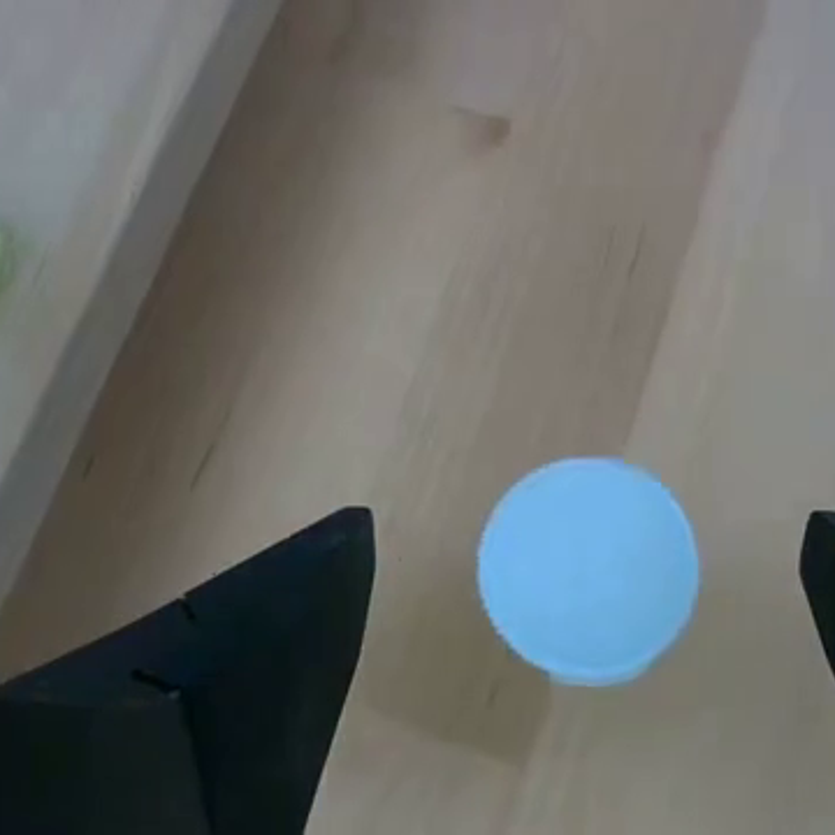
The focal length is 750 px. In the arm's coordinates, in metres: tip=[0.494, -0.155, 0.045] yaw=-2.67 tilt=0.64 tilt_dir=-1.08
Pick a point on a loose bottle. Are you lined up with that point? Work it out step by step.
Loose bottle: pixel (587, 571)
Going straight down, the gripper lands at: (589, 554)
Gap right in the image ≈ -0.001 m
Gap up in the image ≈ -0.004 m
Image right, in the arm's axes = (cos(yaw), sin(yaw)) = (cos(-2.67), sin(-2.67)) = (-0.891, -0.454)
Image up, in the arm's axes = (-sin(yaw), cos(yaw)) = (0.454, -0.891)
Move = gap right * image right + gap up * image up = -0.001 * (-0.891, -0.454) + (-0.004) * (0.454, -0.891) = (-0.001, 0.004) m
Goal = tip + move = (0.494, -0.155) + (-0.001, 0.004) = (0.493, -0.151) m
Distance to move = sqrt((-0.001)^2 + 0.004^2) = 0.004 m
Lined up (within 0.02 m)? 0.004 < 0.02, so yes
